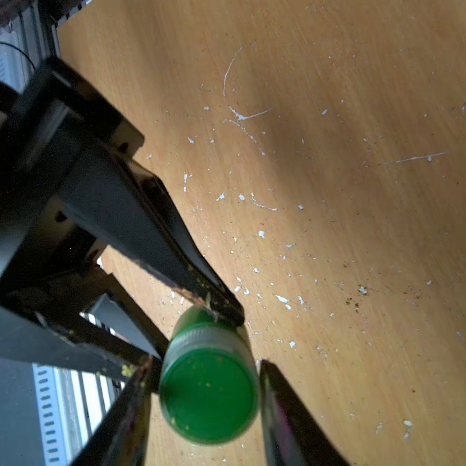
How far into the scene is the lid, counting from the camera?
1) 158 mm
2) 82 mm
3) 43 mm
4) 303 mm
2
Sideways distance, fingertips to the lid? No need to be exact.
right: 3 mm
